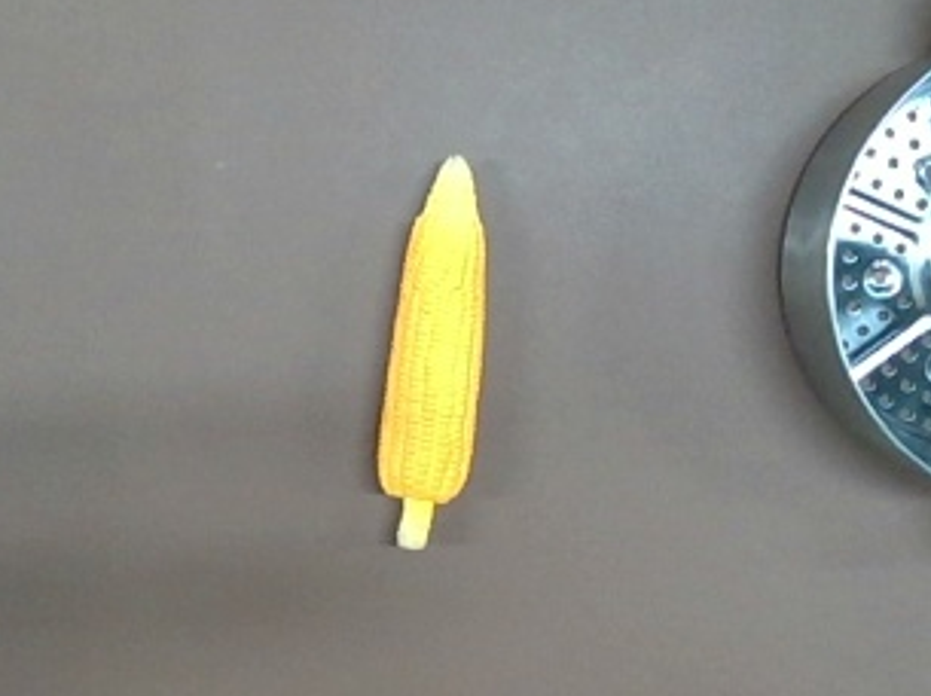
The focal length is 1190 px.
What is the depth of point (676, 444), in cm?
65.2
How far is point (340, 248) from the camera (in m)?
0.64
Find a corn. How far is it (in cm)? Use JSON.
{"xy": [431, 410], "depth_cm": 61.3}
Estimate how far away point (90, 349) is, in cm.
65.4
